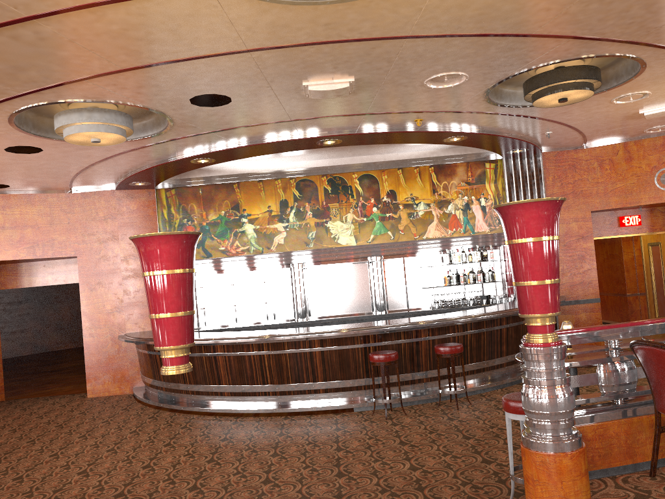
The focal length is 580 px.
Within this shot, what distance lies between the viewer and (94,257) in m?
10.0

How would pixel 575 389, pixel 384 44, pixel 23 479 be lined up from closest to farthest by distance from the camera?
pixel 575 389
pixel 384 44
pixel 23 479

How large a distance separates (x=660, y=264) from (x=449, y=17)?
8.69 meters

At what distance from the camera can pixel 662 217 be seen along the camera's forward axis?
415 inches

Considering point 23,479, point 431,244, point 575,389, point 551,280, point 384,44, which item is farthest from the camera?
point 431,244

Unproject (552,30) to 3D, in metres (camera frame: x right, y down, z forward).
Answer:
(1.85, -1.90, 4.82)

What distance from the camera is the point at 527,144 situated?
30.3 ft

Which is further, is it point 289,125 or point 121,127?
point 289,125

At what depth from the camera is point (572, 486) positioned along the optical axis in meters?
2.94

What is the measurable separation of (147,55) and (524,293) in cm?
345

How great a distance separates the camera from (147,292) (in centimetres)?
308

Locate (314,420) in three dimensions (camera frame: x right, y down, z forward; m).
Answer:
(-0.22, 1.97, 6.98)

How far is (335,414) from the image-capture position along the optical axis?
23.6 feet

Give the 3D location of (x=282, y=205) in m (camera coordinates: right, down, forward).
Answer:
(-0.89, -0.93, 10.35)

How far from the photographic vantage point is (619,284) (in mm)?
12823

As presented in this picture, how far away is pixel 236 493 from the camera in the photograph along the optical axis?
4.76 metres

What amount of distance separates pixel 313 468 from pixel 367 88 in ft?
12.3

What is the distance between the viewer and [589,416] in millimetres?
3409

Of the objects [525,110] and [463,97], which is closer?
[463,97]

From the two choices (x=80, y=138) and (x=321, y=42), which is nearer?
(x=321, y=42)

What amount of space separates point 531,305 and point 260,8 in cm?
268

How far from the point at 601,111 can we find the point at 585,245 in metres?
3.01

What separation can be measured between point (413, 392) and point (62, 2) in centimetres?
582
